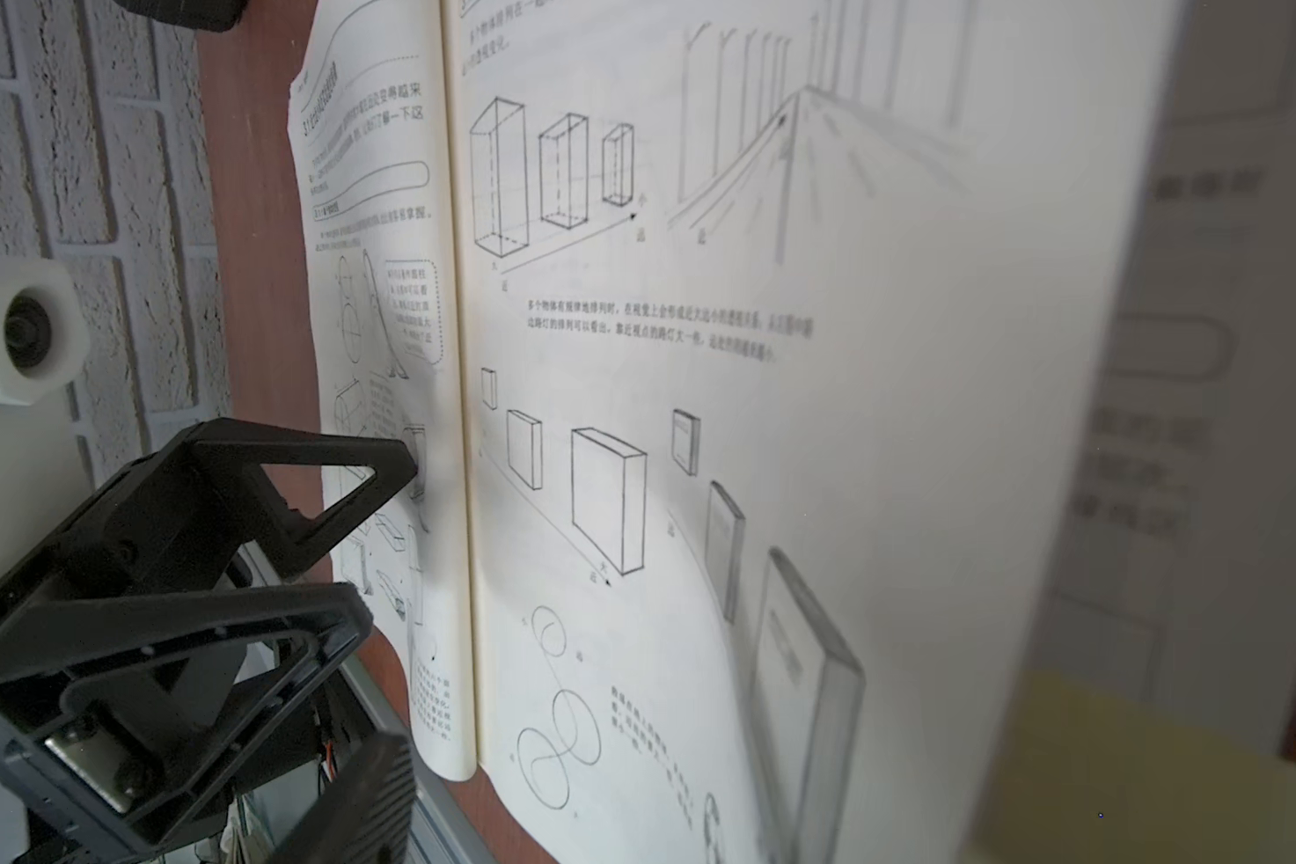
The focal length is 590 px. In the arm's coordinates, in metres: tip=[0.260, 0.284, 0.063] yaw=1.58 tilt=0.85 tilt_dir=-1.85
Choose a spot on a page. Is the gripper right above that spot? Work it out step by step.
Page: at (801, 132)
Going straight down, the gripper lands at: (744, 653)
Gap right in the image ≈ 0.004 m
Gap up in the image ≈ 0.093 m
Image right, in the arm's axes = (cos(yaw), sin(yaw)) = (cos(1.58), sin(1.58)) = (-0.009, 1.000)
Image up, in the arm's axes = (-sin(yaw), cos(yaw)) = (-1.000, -0.009)
Move = gap right × image right + gap up × image up = 0.004 × (-0.009, 1.000) + 0.093 × (-1.000, -0.009) = (-0.093, 0.003) m
Goal = tip + move = (0.260, 0.284) + (-0.093, 0.003) = (0.167, 0.287) m
Length of the move = √((-0.093)² + 0.003²) = 0.093 m
Lined up (within 0.02 m)? 0.093 ≥ 0.02, so no
